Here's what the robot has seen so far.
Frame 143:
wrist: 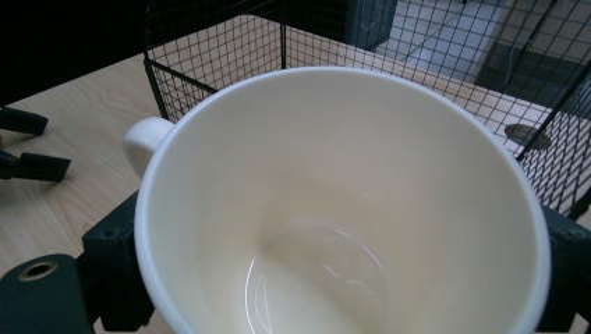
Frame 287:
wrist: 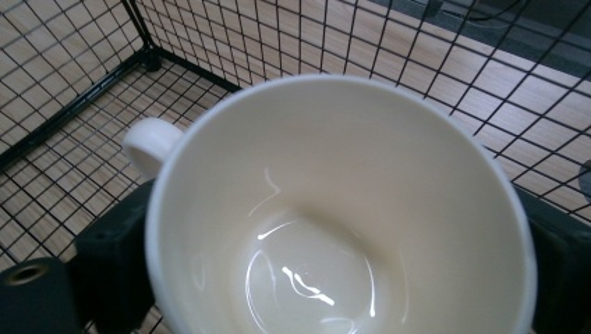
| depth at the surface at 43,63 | 239 mm. |
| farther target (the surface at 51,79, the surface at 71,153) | The surface at 51,79. |
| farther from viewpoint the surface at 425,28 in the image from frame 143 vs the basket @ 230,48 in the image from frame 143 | The surface at 425,28 in the image from frame 143. |
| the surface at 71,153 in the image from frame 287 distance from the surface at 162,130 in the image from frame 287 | 155 mm. |
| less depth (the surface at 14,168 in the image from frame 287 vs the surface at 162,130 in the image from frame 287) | The surface at 162,130 in the image from frame 287. |
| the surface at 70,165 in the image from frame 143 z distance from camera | 319 mm. |
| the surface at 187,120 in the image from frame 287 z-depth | 204 mm. |
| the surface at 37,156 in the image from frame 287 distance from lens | 192 mm. |
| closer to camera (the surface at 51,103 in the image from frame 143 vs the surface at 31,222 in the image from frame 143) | The surface at 31,222 in the image from frame 143. |
